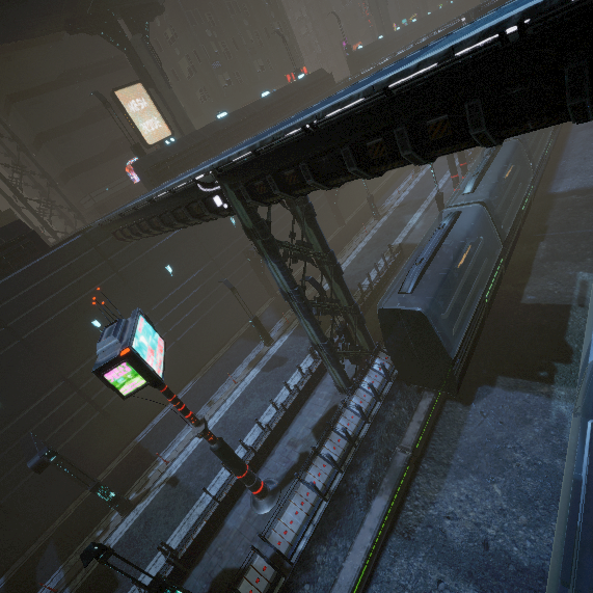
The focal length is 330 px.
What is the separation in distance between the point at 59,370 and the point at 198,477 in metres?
10.1

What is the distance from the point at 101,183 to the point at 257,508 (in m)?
29.0

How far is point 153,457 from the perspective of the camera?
63.8ft

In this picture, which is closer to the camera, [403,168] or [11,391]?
[11,391]

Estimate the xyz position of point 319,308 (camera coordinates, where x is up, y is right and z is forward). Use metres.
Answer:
(-0.58, 1.07, 15.39)

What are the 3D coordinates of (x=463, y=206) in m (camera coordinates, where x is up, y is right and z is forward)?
(4.55, 8.44, 16.69)

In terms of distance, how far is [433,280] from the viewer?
50.9ft

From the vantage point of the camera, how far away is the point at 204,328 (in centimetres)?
2520

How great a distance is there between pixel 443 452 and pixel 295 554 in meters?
6.81

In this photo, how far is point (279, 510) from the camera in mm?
12313

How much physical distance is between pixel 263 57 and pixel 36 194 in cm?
3101

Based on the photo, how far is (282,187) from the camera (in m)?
9.57

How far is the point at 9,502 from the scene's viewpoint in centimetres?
1744

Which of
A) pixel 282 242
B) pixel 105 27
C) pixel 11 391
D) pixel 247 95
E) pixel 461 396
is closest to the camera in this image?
pixel 282 242

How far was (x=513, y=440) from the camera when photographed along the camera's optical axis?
12.5 m

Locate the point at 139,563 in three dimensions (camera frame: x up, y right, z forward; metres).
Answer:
(-11.48, -6.73, 14.33)

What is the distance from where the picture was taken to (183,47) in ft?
117

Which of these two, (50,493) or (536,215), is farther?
(536,215)

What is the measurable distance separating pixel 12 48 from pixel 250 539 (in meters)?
37.8

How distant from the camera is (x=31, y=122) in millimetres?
26093

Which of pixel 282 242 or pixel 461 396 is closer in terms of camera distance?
pixel 282 242

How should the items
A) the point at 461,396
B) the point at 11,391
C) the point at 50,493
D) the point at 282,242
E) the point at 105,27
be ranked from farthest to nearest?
the point at 105,27 → the point at 50,493 → the point at 11,391 → the point at 461,396 → the point at 282,242

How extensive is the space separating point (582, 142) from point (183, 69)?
4049cm
